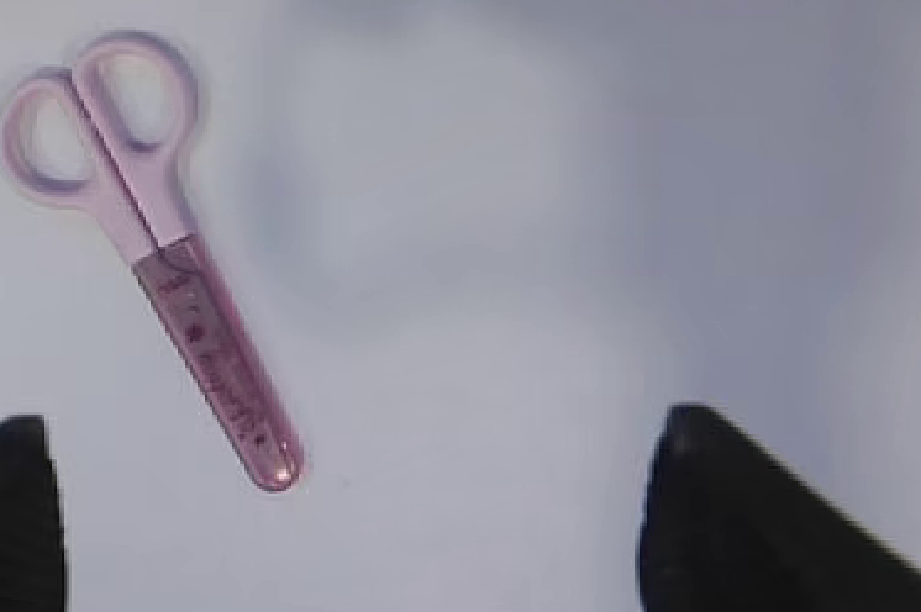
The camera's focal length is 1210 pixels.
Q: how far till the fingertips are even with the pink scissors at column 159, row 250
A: 17.6 centimetres
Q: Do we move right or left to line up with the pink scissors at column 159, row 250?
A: left
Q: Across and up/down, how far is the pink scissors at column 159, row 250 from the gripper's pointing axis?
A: 4.5 centimetres to the left, 6.8 centimetres down
